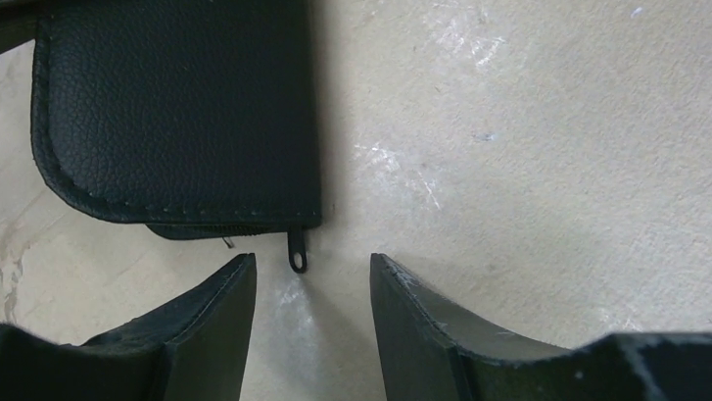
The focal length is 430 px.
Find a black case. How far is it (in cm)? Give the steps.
Pixel: (174, 122)
Edges: (32, 110), (315, 110)
Apparent size = 315 - 32 = 283 px
Actual size ≈ 8.9 cm
Distance = focal length × actual size / apparent size = 430 × 8.9 / 283 = 13.5 cm
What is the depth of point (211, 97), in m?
0.137
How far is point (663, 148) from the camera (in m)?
0.123
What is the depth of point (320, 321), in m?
0.159
